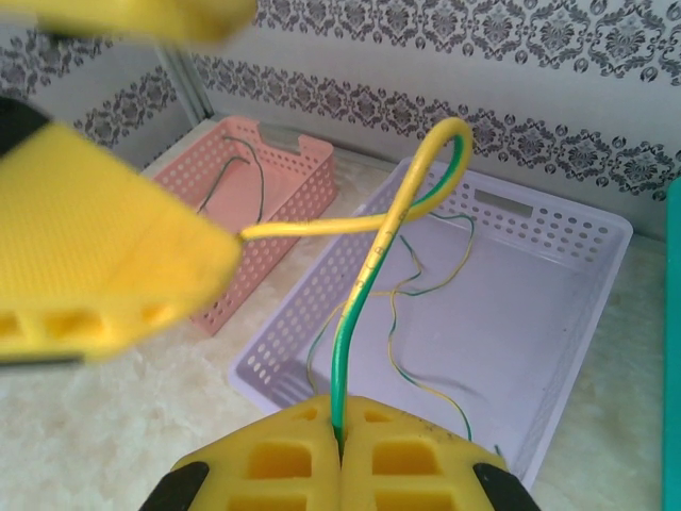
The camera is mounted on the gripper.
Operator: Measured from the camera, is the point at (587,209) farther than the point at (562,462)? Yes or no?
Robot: Yes
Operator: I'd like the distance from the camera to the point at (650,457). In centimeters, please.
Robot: 35.3
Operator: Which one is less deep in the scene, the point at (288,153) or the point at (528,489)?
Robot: point at (528,489)
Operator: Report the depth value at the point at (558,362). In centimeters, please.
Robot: 40.8
